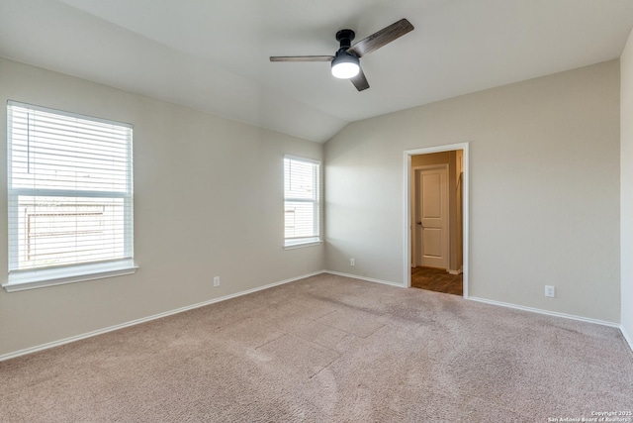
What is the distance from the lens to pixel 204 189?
140 inches

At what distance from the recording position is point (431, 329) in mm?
2812

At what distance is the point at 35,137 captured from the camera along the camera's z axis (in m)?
2.45

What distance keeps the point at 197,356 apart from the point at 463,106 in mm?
4187

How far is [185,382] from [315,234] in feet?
11.4

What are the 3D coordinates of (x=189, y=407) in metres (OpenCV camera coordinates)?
(-0.79, 1.22, 1.72)

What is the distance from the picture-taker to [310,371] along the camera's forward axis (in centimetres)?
208

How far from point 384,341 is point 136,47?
3.53 metres

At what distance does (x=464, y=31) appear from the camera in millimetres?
2445

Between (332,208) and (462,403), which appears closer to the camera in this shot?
(462,403)

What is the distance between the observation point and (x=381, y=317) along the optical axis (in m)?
3.13

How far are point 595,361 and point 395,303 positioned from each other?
182 centimetres

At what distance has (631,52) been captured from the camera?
2.40 meters

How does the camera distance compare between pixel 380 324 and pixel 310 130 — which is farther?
pixel 310 130

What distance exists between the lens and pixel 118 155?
2.91 metres

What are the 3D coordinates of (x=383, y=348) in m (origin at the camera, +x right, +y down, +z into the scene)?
(0.59, 1.20, 2.44)

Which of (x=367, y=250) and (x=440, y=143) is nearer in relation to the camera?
(x=440, y=143)

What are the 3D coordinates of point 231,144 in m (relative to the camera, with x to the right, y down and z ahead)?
(-1.17, -0.93, 3.85)

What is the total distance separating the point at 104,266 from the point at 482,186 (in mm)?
4492

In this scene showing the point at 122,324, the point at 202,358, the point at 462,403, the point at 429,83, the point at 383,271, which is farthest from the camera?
the point at 383,271

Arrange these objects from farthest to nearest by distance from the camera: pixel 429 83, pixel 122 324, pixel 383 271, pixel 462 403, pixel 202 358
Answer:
pixel 383 271 > pixel 429 83 > pixel 122 324 > pixel 202 358 > pixel 462 403

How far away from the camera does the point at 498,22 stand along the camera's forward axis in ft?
7.64

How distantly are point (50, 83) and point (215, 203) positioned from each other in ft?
6.18
